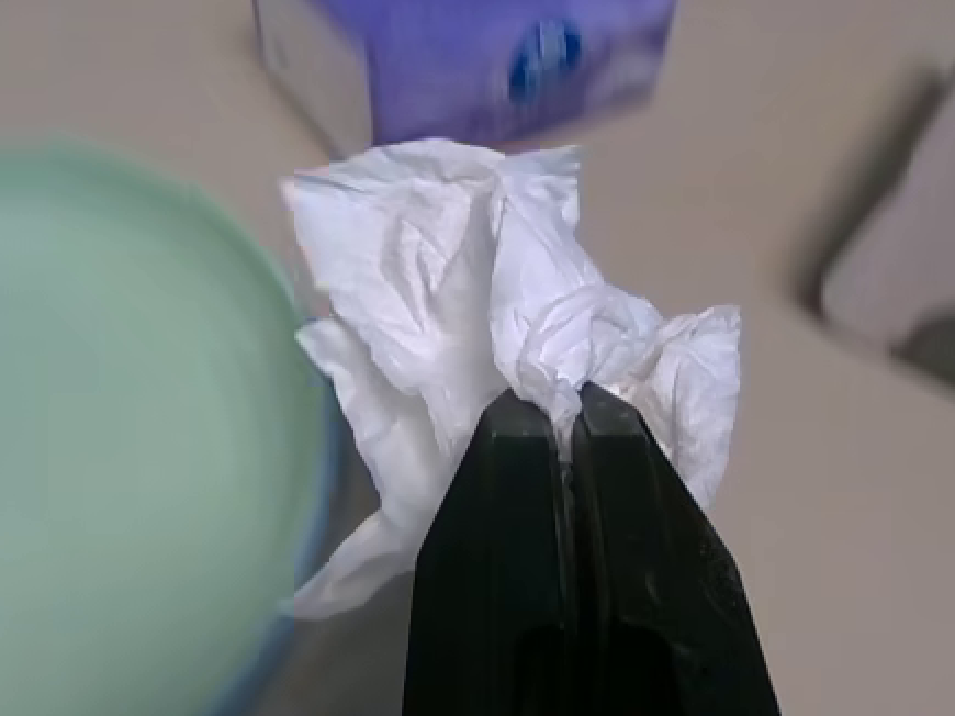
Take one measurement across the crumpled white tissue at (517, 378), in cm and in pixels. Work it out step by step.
Real size ≈ 6.2 cm
Endpoints: (332, 380), (738, 376)
Size in pixels = √((738 − 332)² + (380 − 376)²) = 406 px
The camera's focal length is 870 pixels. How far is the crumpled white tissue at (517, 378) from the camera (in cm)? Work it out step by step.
Depth = focal length × real size ÷ size in pixels = 870 × 6.2 ÷ 406 = 13.3 cm
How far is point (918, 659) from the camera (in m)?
0.192
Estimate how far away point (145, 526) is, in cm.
19.7
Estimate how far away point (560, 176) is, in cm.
15.4
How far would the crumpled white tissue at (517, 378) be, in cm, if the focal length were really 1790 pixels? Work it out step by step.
Depth = focal length × real size ÷ size in pixels = 1790 × 6.2 ÷ 406 = 27.3 cm
